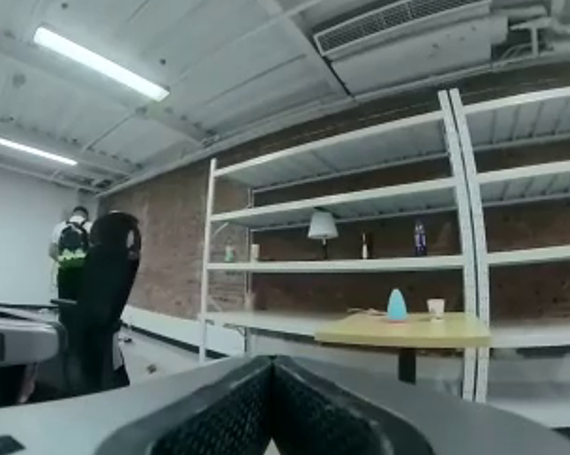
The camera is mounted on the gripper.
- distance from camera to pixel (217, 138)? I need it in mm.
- 3585 millimeters
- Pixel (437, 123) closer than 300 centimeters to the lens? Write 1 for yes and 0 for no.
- 1
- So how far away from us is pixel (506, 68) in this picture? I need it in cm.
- 178.5 centimeters
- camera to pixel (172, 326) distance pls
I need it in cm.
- 352.3 centimeters
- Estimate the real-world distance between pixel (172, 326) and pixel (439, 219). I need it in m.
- 3.357 meters
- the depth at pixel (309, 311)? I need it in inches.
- 98.7 inches
